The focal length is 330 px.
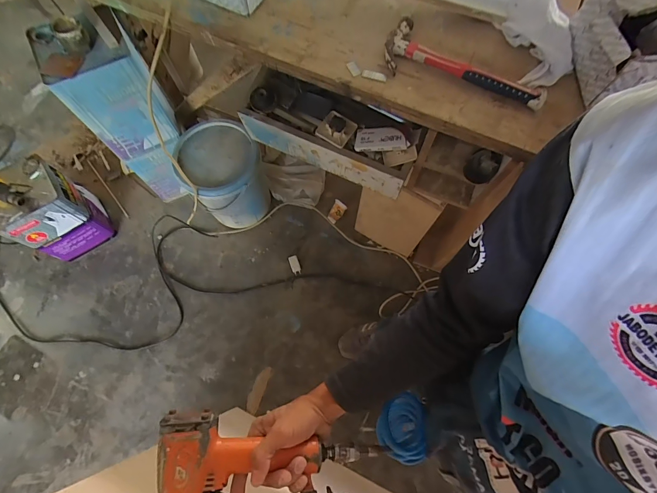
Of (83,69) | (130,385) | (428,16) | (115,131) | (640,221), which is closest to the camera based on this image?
(640,221)

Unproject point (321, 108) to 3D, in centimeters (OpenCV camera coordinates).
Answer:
(-1.8, -36.1, 85.9)

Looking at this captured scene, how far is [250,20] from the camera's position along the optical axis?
713 millimetres

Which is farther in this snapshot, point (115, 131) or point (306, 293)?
point (306, 293)

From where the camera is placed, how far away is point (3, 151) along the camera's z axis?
1553 mm

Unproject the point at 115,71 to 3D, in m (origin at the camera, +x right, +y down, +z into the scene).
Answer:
(-0.571, -0.470, 0.881)

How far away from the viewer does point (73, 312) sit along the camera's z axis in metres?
1.290

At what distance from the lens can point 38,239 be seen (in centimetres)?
118.0

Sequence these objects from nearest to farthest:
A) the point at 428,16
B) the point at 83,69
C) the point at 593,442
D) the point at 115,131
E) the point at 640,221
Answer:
the point at 640,221 < the point at 593,442 < the point at 428,16 < the point at 83,69 < the point at 115,131

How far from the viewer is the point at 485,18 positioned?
68.9 centimetres

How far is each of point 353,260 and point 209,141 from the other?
71.4 centimetres

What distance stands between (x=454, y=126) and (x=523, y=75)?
182 millimetres

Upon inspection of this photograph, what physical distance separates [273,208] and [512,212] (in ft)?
4.051

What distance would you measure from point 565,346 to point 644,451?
0.266ft

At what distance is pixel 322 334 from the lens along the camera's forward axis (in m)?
1.261

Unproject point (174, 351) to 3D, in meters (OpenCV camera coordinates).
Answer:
(-0.590, 0.400, 1.258)

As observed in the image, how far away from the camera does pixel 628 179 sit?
0.190m

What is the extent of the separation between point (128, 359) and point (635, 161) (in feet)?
4.853

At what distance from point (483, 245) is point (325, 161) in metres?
0.635

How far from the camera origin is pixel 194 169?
116.3 cm

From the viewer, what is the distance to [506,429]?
35.7 centimetres

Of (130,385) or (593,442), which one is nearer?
(593,442)

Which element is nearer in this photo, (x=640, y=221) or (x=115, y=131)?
(x=640, y=221)
